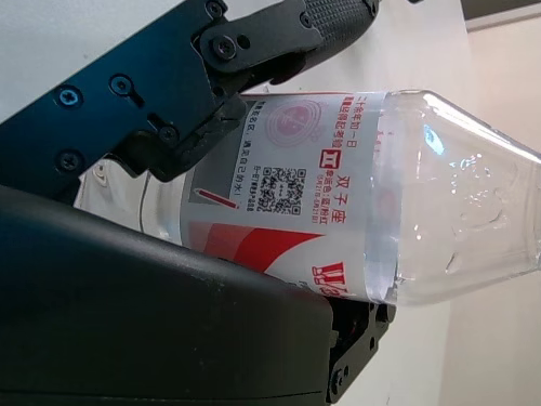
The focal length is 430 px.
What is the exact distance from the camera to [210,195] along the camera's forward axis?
0.101 metres

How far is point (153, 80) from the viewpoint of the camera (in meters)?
0.079

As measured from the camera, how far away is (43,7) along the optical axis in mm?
154

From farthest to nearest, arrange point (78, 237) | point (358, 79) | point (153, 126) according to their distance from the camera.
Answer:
point (358, 79), point (153, 126), point (78, 237)

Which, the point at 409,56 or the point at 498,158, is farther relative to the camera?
the point at 409,56

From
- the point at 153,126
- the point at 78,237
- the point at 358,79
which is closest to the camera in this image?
the point at 78,237

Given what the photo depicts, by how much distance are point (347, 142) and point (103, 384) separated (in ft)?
0.204

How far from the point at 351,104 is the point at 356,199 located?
0.075ft

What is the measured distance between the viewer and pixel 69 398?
0.055 meters

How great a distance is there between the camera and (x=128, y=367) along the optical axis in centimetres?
5.9

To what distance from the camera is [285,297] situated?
3.12 inches

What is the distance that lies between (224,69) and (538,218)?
7.4 cm

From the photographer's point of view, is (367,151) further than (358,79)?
No

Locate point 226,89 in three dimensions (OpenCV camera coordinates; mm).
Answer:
(-9, -23, 88)

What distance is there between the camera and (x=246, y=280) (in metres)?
0.073

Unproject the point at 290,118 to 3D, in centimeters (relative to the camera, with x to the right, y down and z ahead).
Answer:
(0.5, -2.0, 9.8)

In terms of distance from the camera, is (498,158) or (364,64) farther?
(364,64)

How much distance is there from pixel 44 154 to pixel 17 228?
2.2 cm

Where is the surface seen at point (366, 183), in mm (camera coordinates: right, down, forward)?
(20, -4, 87)

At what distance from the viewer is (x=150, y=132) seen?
3.11 inches

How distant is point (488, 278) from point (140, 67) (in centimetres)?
8.5

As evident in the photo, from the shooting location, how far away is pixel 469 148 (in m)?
0.089

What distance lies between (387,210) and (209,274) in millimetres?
39
